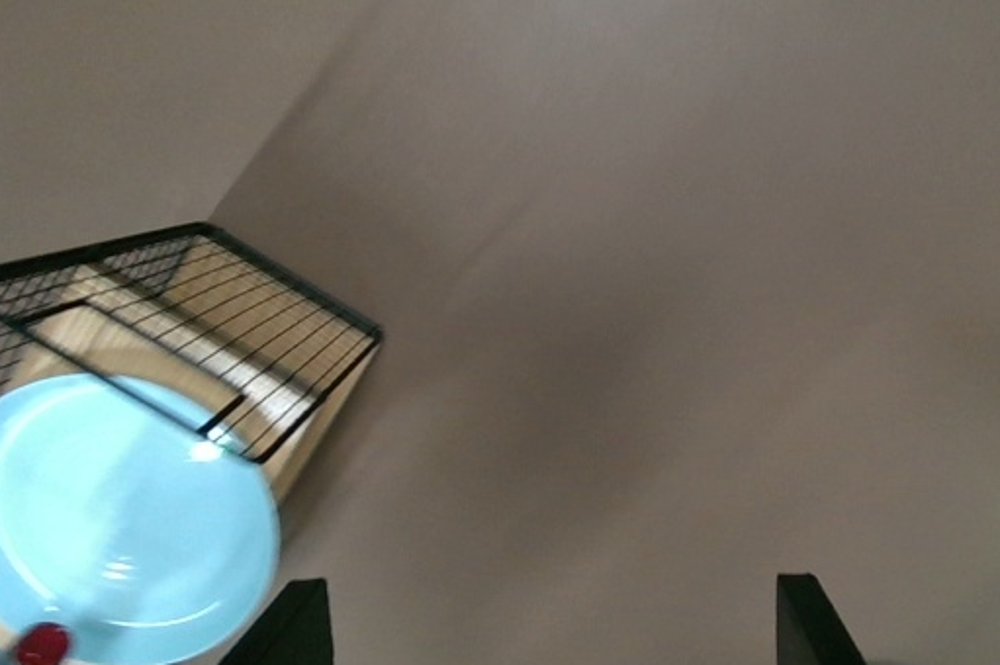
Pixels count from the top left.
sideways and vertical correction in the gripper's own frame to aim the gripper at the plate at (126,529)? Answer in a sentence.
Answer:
The in-plane displacement from the gripper axis to the plate at (126,529) amounts to 27.2 centimeters left and 10.2 centimeters down.
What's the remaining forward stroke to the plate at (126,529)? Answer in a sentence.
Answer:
To be level with the plate at (126,529), the gripper must still advance 27.7 centimeters.
